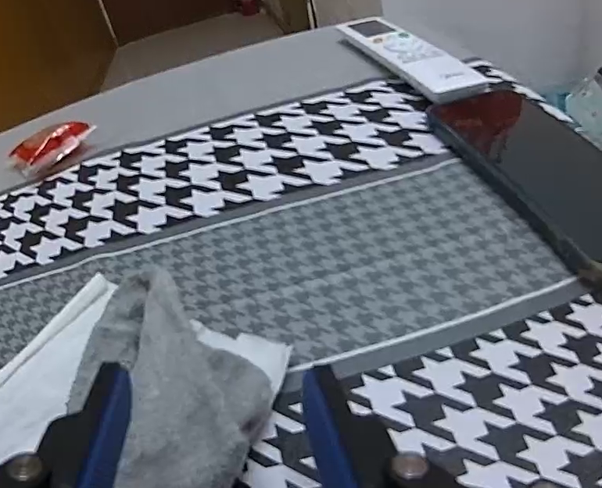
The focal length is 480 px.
Say whether the surface at column 87, row 92 is located less than 1 m from the camera that shot this.
No
camera to the surface at column 351, row 68 longer than camera to the surface at column 421, row 1?
No
How far is the surface at column 591, row 250 from where the picture was taken in metres? Answer in a sentence.
I'd say 0.189 m.
Do you think the surface at column 211, row 306 or the surface at column 510, row 83 is closer to the camera? Tell me briefly.
The surface at column 211, row 306, it seems.
So how far away from us is the surface at column 362, row 330 in this picture in metres? Answer in a sentence.
I'd estimate 0.198 m.
Distance of the surface at column 211, row 306 relative to the surface at column 87, row 92 in metres? Tell me briefly.
2.659 m
